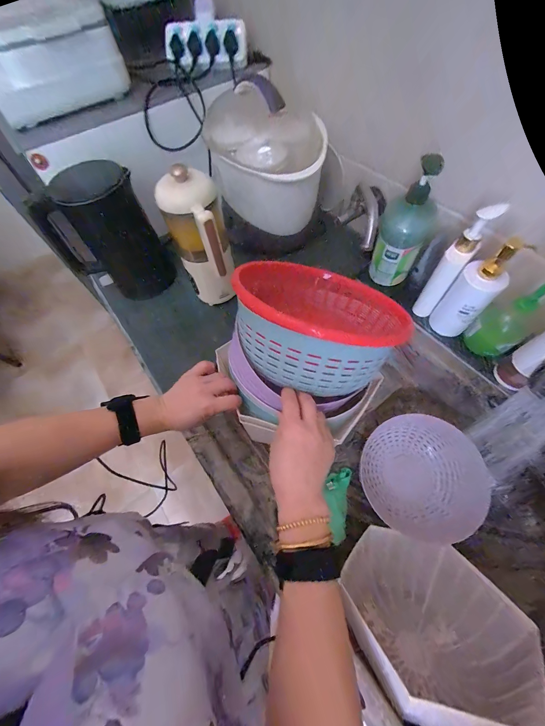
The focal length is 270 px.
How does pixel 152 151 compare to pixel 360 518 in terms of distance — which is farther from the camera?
pixel 152 151

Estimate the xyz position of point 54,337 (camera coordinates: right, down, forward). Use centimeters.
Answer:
(-127.7, -14.9, 159.1)

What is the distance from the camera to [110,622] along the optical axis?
172mm

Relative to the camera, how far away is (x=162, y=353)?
811 millimetres

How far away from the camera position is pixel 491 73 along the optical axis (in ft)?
1.95

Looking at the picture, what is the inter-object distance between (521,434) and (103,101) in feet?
3.88

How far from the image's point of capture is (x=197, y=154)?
703 millimetres

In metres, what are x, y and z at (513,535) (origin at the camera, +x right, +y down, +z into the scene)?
(0.496, 0.354, 0.557)

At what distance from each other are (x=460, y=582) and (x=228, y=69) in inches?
48.26

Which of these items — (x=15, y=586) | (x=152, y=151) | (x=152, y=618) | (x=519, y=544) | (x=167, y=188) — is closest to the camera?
(x=15, y=586)

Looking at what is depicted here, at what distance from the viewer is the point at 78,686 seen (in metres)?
0.14

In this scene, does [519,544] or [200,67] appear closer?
[519,544]

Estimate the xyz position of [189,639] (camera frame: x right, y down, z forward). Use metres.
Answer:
(-0.058, 0.194, 0.190)

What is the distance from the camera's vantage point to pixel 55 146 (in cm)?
52.7

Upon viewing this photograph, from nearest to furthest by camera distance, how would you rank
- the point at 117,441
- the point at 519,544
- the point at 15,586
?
the point at 15,586, the point at 117,441, the point at 519,544

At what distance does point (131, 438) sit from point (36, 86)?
0.78m

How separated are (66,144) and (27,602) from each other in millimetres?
729

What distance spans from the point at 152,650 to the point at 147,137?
0.92 m

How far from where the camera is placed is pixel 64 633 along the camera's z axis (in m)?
0.16

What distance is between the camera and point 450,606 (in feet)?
1.69

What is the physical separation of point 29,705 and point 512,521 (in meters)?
0.78

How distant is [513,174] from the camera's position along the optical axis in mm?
700

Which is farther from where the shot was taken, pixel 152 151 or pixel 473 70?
pixel 152 151
